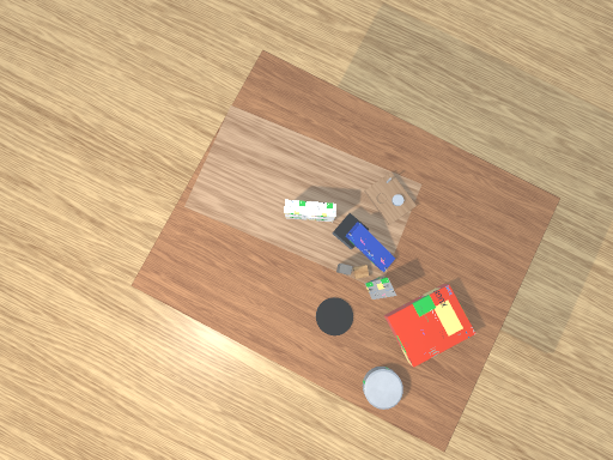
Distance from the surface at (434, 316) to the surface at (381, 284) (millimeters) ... 142
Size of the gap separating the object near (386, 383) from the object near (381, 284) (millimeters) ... 149
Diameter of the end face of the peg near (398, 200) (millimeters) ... 26
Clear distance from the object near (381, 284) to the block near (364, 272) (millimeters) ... 12
